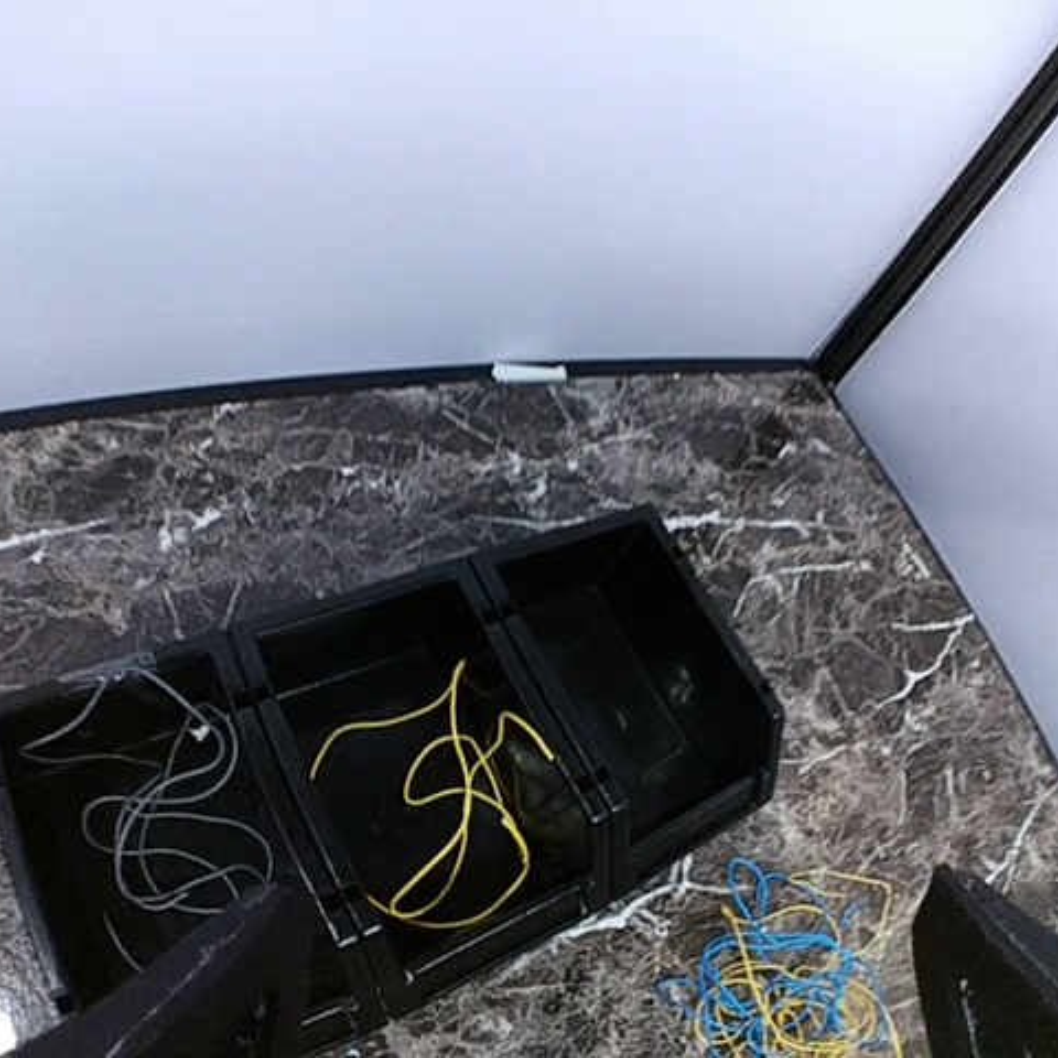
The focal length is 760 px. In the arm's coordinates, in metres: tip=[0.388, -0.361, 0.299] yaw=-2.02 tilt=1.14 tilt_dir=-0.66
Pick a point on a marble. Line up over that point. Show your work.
Marble: pixel (73, 545)
Where the gripper would land: (381, 998)
Gap right in the picture ≈ -0.202 m
Gap up in the picture ≈ 0.203 m
Picture right, in the arm's axes = (cos(yaw), sin(yaw)) = (cos(-2.02), sin(-2.02)) = (-0.434, -0.901)
Picture up, in the arm's axes = (-sin(yaw), cos(yaw)) = (0.901, -0.434)
Move = gap right × picture right + gap up × picture up = -0.202 × (-0.434, -0.901) + 0.203 × (0.901, -0.434) = (0.271, 0.094) m
New position = tip + move = (0.388, -0.361) + (0.271, 0.094) = (0.659, -0.267) m
Distance to move = √(0.271² + 0.094²) = 0.287 m
Lined up already (within 0.02 m)? 0.287 ≥ 0.02, so no
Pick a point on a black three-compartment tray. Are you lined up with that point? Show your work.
Black three-compartment tray: pixel (583, 629)
Where the gripper would land: (381, 998)
Gap right in the picture ≈ 0.103 m
Gap up in the picture ≈ 0.225 m
Picture right, in the arm's axes = (cos(yaw), sin(yaw)) = (cos(-2.02), sin(-2.02)) = (-0.434, -0.901)
Picture up, in the arm's axes = (-sin(yaw), cos(yaw)) = (0.901, -0.434)
Move = gap right × picture right + gap up × picture up = 0.103 × (-0.434, -0.901) + 0.225 × (0.901, -0.434) = (0.158, -0.190) m
New position = tip + move = (0.388, -0.361) + (0.158, -0.190) = (0.546, -0.551) m
Distance to move = √(0.158² + (-0.190)²) = 0.247 m
Lined up (within 0.02 m)? 0.247 ≥ 0.02, so no
